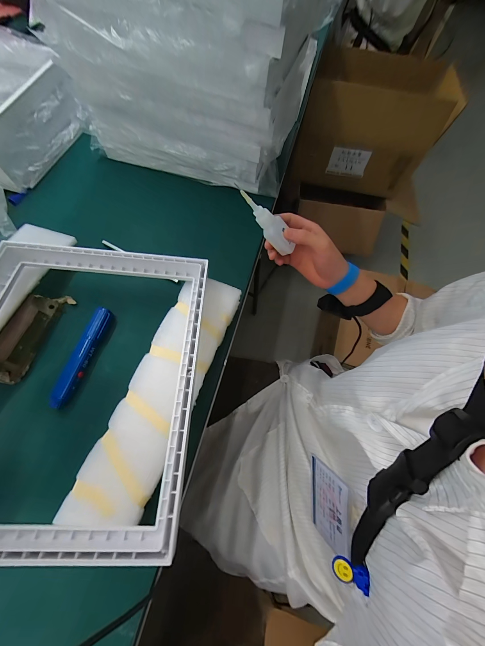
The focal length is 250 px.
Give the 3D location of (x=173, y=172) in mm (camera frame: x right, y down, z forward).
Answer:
(-138, -300, 495)

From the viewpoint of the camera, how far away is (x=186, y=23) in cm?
28.3

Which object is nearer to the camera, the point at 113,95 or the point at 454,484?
the point at 454,484

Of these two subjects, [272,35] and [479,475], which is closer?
[479,475]

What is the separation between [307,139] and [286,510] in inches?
45.55

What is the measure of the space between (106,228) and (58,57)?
0.278 metres

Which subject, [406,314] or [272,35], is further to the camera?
[406,314]

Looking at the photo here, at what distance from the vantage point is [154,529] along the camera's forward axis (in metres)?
0.228

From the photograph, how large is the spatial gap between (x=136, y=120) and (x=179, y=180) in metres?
0.113

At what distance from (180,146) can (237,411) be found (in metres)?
0.515

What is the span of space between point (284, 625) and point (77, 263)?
2.224 ft

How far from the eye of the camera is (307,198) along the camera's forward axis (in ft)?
3.635

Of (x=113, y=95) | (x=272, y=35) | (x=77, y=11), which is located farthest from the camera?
(x=113, y=95)

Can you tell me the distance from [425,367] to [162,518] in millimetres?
281

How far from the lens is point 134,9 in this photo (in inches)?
11.43

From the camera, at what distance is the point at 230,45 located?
0.288m

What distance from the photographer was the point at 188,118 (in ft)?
1.242

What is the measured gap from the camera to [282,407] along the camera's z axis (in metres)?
0.485

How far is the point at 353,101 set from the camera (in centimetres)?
83.2

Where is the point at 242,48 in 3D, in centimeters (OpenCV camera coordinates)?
(0.0, -31.8, 28.8)

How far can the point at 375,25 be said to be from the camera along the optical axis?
780 millimetres

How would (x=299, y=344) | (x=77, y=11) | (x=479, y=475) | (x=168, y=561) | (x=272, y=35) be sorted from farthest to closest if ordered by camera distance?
(x=299, y=344) > (x=77, y=11) > (x=272, y=35) > (x=168, y=561) > (x=479, y=475)

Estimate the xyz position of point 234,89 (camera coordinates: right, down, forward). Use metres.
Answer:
(-0.011, -0.302, 0.321)
